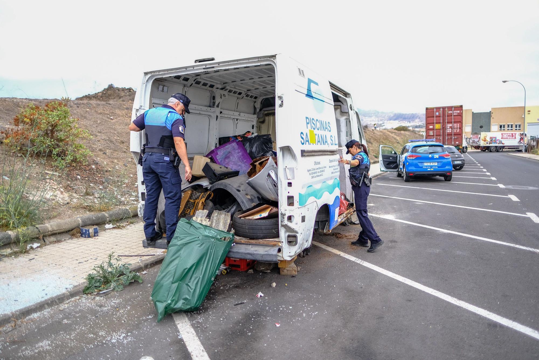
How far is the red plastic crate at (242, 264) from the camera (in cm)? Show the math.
Edges: (225, 262), (254, 266)
Actual size ≈ 35.0 cm
Size in pixels = √((254 − 225)² + (266 − 262)²) = 29 px
Focal length ≈ 380 px
Distance from the camera = focal length × actual size / size in pixels = 380 × 35.0 / 29 = 458.6 cm
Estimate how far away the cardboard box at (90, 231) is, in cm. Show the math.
Edges: (80, 232), (98, 231)
Actual size ≈ 28.8 cm
Size in pixels = √((98 − 80)² + (232 − 231)²) = 18 px
Distance from the camera = focal length × actual size / size in pixels = 380 × 28.8 / 18 = 608.0 cm
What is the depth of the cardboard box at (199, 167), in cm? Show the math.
Edges: (203, 156), (195, 176)
Actual size ≈ 33.3 cm
Size in pixels = √((203 − 195)² + (176 − 156)²) = 22 px
Distance from the camera = focal length × actual size / size in pixels = 380 × 33.3 / 22 = 575.2 cm
